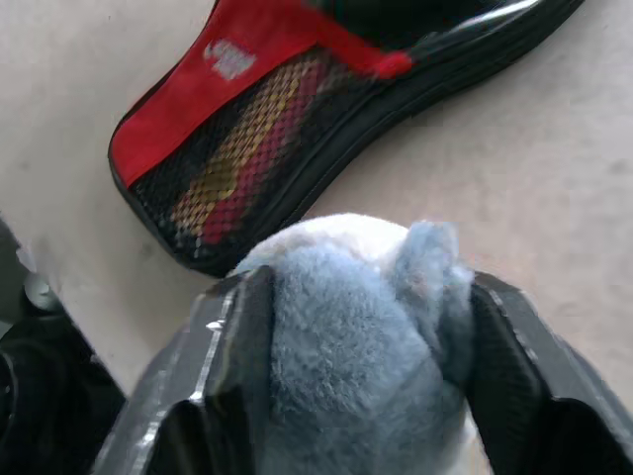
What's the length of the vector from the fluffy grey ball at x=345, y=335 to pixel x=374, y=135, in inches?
About 3.7 in apart.
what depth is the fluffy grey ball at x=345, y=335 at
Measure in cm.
Maybe 7.8 cm.
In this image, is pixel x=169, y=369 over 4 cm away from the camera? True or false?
True.
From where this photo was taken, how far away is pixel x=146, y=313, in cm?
The depth is 17.7 cm.
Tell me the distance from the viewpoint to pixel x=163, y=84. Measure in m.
Pixel x=163, y=84 sits about 0.195 m away.
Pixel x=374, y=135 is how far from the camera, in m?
0.151 m, roughly.
